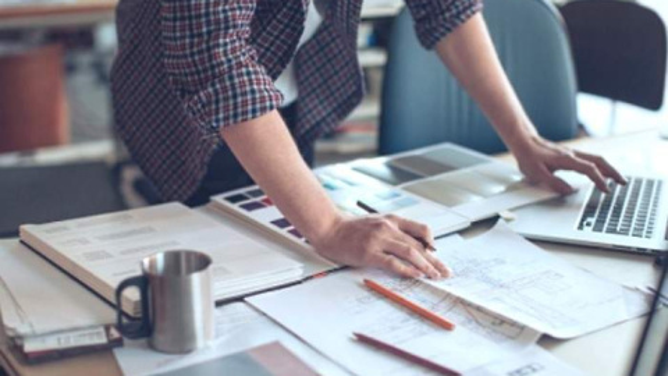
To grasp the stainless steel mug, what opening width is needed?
That'd be about 0.10 metres.
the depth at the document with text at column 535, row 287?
It's about 1.57 metres away.
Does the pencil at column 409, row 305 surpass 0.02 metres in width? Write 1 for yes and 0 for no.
0
